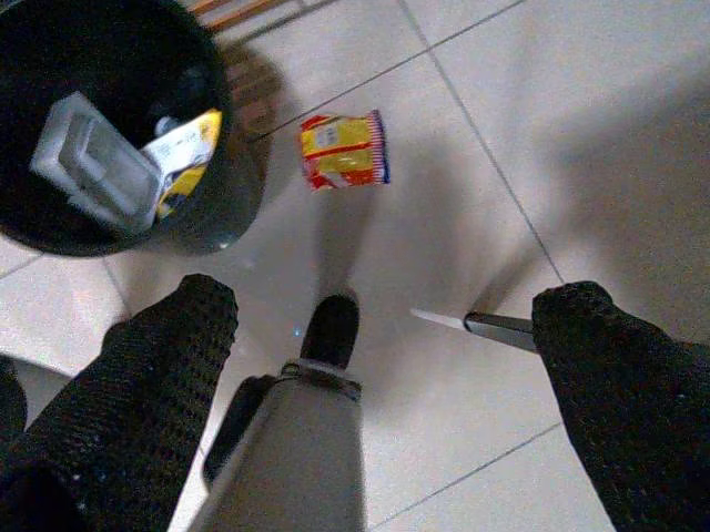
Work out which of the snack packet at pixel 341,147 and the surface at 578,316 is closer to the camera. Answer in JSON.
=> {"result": "surface at 578,316"}
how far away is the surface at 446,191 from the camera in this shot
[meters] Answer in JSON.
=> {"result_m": 0.617}
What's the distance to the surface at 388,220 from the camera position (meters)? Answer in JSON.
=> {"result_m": 0.615}
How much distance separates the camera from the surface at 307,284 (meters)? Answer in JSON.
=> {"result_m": 0.614}
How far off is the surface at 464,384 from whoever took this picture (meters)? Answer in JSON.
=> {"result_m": 0.605}
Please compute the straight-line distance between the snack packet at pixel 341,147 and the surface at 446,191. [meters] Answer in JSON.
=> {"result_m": 0.155}
